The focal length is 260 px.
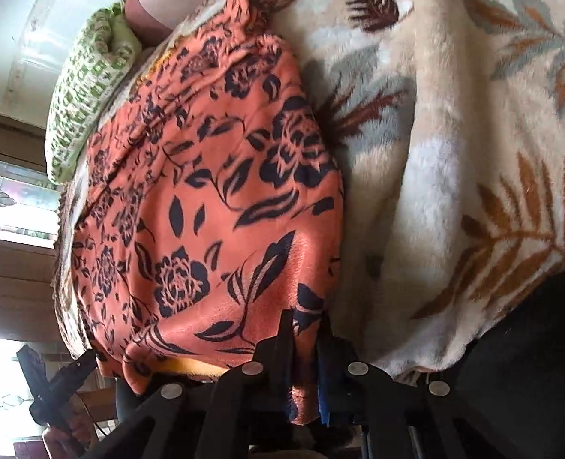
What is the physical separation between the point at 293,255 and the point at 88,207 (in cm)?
44.5

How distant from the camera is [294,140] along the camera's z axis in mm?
151

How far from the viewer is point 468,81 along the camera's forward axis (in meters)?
0.092

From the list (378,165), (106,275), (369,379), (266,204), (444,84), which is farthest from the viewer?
(106,275)

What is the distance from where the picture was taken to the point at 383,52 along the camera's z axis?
5.58 inches

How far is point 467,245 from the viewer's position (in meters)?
0.106

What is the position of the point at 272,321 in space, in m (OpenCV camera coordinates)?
(-0.006, 0.048, 0.133)

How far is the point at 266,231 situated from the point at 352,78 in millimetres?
117

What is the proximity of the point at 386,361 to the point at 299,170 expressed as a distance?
0.390 feet

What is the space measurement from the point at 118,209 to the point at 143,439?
1.041 feet

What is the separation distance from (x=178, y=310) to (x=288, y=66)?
0.675ft

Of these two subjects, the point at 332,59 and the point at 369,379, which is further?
the point at 332,59

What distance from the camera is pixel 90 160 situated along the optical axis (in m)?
0.418

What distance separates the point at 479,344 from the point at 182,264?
8.23 inches

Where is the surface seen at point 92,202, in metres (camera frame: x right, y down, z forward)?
(-0.339, -0.054, 0.380)

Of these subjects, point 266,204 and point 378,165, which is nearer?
point 378,165

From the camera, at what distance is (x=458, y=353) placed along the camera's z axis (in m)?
0.115

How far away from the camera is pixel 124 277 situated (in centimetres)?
25.2

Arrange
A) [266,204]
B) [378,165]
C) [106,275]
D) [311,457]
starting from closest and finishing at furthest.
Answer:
[378,165] < [266,204] < [311,457] < [106,275]

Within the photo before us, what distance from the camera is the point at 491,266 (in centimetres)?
9.9

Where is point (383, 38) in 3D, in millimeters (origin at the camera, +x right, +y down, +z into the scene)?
(70, -141, 144)

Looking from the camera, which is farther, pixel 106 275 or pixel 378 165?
pixel 106 275

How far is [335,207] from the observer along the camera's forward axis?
0.126 meters
